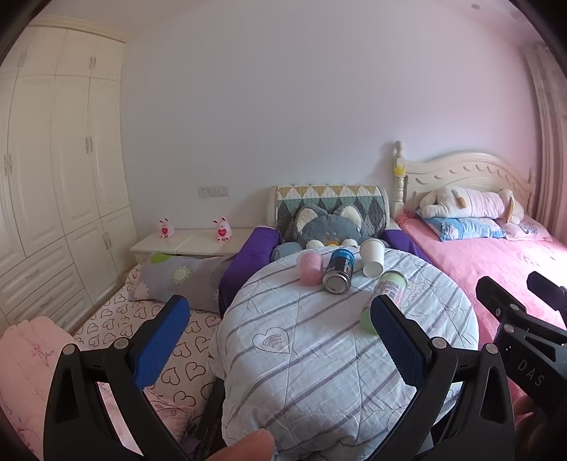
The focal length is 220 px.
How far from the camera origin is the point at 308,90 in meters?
1.187

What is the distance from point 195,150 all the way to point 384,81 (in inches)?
56.30

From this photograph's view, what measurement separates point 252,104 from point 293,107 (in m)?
0.279

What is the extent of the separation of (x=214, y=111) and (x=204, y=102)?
0.398 feet

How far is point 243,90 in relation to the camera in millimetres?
1250

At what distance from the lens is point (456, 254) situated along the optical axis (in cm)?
80.2

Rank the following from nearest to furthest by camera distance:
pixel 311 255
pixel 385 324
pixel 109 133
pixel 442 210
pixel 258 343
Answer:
pixel 385 324, pixel 258 343, pixel 311 255, pixel 442 210, pixel 109 133

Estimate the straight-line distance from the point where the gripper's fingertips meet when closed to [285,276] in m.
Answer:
0.421

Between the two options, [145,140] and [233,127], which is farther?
[145,140]

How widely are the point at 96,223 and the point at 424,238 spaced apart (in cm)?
232.1

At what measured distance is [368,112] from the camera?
1.171 m

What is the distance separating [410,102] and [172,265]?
6.081 feet

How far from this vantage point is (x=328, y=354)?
0.311m

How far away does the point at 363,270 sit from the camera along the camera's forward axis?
0.509 m

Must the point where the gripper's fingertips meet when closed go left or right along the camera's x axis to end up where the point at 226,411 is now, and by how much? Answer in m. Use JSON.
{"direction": "left", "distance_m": 0.096}

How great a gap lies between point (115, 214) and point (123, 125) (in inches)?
32.38

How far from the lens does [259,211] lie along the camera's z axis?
1.535 m

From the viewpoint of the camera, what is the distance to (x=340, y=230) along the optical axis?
1.114 metres

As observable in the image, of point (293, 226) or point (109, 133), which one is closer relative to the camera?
point (293, 226)

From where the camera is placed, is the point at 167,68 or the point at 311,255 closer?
the point at 311,255

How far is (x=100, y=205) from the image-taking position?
4.467 ft

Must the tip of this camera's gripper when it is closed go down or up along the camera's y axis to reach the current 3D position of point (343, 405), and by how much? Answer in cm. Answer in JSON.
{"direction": "down", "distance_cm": 19.8}

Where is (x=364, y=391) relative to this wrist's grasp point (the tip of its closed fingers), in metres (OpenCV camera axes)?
(0.122, 0.190, 0.102)

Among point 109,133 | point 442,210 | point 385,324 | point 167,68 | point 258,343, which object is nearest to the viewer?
point 385,324

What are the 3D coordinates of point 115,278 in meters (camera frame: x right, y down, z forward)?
(-1.458, 0.400, 1.529)

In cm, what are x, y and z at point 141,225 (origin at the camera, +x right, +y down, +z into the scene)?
(-129.5, -8.0, 178.1)

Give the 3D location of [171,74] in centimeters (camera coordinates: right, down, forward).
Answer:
(-85.6, -126.9, 124.1)
